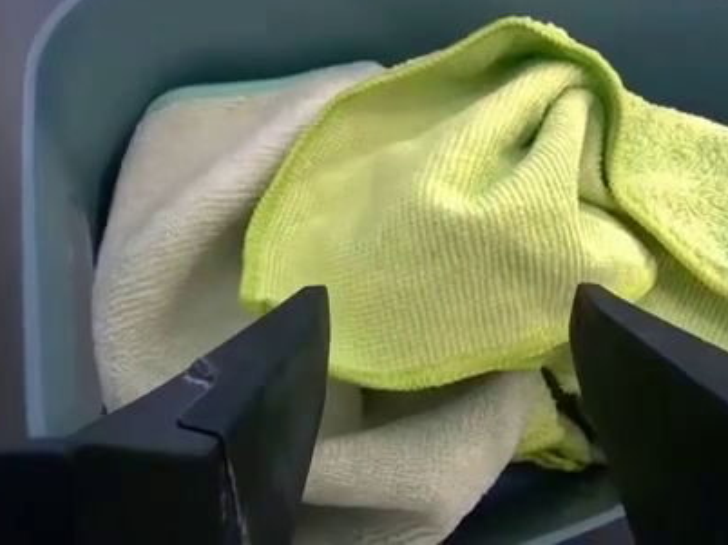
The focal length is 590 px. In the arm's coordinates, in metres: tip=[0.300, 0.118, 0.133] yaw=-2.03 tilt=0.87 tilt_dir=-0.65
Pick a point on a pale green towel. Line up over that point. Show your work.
Pale green towel: pixel (176, 274)
Spot straight below the gripper: (410, 377)
Error right in the image ≈ -0.061 m
Error up in the image ≈ 0.024 m
Image right, in the arm's axes = (cos(yaw), sin(yaw)) = (cos(-2.03), sin(-2.03)) = (-0.443, -0.896)
Image up, in the arm's axes = (-sin(yaw), cos(yaw)) = (0.896, -0.443)
Move = error right × image right + error up × image up = -0.061 × (-0.443, -0.896) + 0.024 × (0.896, -0.443) = (0.049, 0.044) m
New position = tip + move = (0.300, 0.118) + (0.049, 0.044) = (0.349, 0.162) m
Distance to move = √(0.049² + 0.044²) = 0.066 m
Lined up before moving (within 0.02 m)? 0.066 ≥ 0.02, so no
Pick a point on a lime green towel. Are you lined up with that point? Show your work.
Lime green towel: pixel (502, 201)
Spot straight below the gripper: (410, 377)
Error right in the image ≈ 0.015 m
Error up in the image ≈ 0.037 m
Image right, in the arm's axes = (cos(yaw), sin(yaw)) = (cos(-2.03), sin(-2.03)) = (-0.443, -0.896)
Image up, in the arm's axes = (-sin(yaw), cos(yaw)) = (0.896, -0.443)
Move = error right × image right + error up × image up = 0.015 × (-0.443, -0.896) + 0.037 × (0.896, -0.443) = (0.027, -0.030) m
New position = tip + move = (0.300, 0.118) + (0.027, -0.030) = (0.327, 0.088) m
Distance to move = √(0.027² + (-0.030)²) = 0.040 m
Lined up (within 0.02 m)? 0.040 ≥ 0.02, so no
